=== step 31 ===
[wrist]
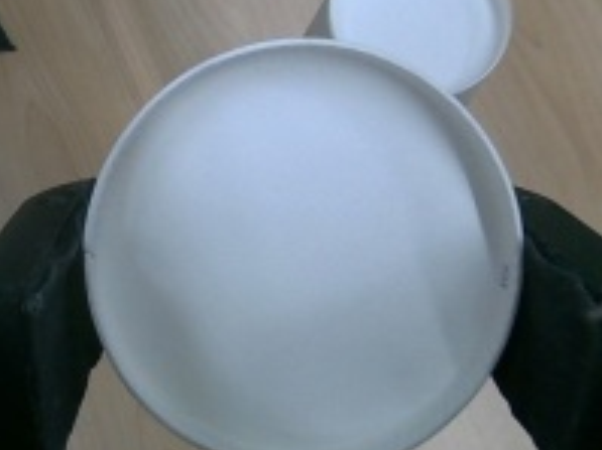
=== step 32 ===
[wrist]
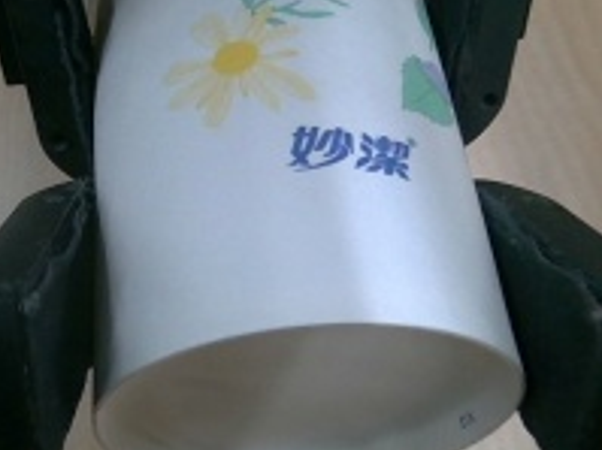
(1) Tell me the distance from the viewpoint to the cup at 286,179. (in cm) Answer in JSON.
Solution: {"answer_cm": 7.1}
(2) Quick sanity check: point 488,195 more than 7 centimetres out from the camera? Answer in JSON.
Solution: {"answer": true}
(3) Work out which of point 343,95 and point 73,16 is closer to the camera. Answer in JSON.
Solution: {"answer": "point 343,95"}
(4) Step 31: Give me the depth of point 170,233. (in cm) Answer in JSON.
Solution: {"answer_cm": 8.7}
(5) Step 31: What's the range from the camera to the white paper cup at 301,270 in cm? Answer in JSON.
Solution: {"answer_cm": 8.9}
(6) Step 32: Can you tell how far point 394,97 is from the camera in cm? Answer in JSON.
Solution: {"answer_cm": 8.1}
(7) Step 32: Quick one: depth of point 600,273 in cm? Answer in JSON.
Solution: {"answer_cm": 7.2}
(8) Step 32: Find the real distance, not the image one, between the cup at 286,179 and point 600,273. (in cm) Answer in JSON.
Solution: {"answer_cm": 3.4}
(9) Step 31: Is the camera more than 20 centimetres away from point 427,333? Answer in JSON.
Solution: {"answer": false}
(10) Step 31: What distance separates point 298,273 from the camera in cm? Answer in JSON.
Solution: {"answer_cm": 8.9}
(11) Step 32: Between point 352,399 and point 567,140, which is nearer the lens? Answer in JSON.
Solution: {"answer": "point 352,399"}
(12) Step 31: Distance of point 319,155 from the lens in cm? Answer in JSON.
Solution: {"answer_cm": 8.9}
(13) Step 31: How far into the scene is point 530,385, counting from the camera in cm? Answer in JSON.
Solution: {"answer_cm": 8.6}
